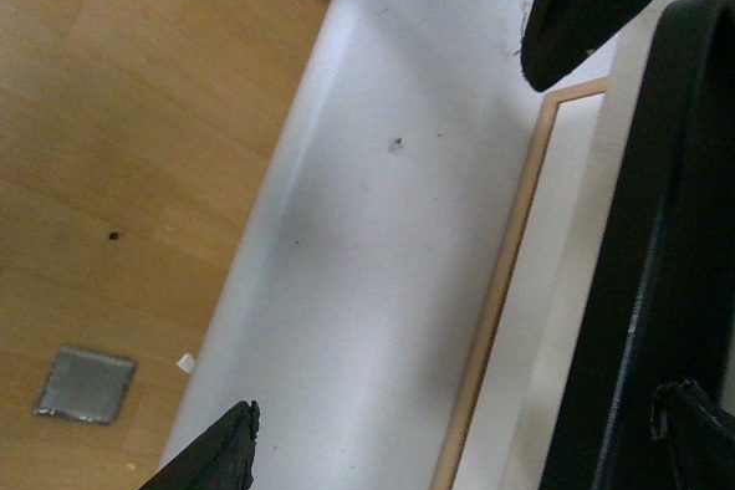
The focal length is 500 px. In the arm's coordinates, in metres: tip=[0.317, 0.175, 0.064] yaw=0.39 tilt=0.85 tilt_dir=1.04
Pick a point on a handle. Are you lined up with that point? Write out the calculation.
Handle: at (642, 314)
Where the gripper would land if it went straight down: (13, 276)
Error right in the image ≈ 0.036 m
Error up in the image ≈ 0.019 m (measured in the arm's xy plane; from this camera angle, the point appears below the landing spot)
Image right, in the arm's axes = (cos(yaw), sin(yaw)) = (cos(0.39), sin(0.39)) = (0.925, 0.380)
Image up, in the arm's axes = (-sin(yaw), cos(yaw)) = (-0.380, 0.925)
Move = error right · image right + error up · image up = 0.036 · (0.925, 0.380) + 0.019 · (-0.380, 0.925) = (0.026, 0.031) m
New position = tip + move = (0.317, 0.175) + (0.026, 0.031) = (0.343, 0.206) m
Distance to move = √(0.026² + 0.031²) = 0.040 m
Lined up (within 0.02 m)? 0.040 ≥ 0.02, so no
